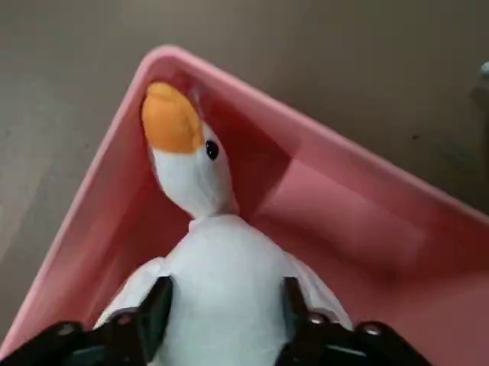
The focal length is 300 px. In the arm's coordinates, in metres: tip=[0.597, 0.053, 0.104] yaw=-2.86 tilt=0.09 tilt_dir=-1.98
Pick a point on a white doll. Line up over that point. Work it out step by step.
White doll: pixel (221, 305)
Going straight down, the gripper lands at: (229, 287)
Error right in the image ≈ -0.004 m
Error up in the image ≈ 0.002 m
Image right, in the arm's axes = (cos(yaw), sin(yaw)) = (cos(-2.86), sin(-2.86)) = (-0.961, -0.278)
Image up, in the arm's axes = (-sin(yaw), cos(yaw)) = (0.278, -0.961)
Move = error right · image right + error up · image up = -0.004 · (-0.961, -0.278) + 0.002 · (0.278, -0.961) = (0.004, -0.001) m
Target = tip + move = (0.597, 0.053) + (0.004, -0.001) = (0.601, 0.052) m
Length of the move = √(0.004² + (-0.001)²) = 0.004 m
Lined up already (within 0.02 m)? 0.004 < 0.02, so yes
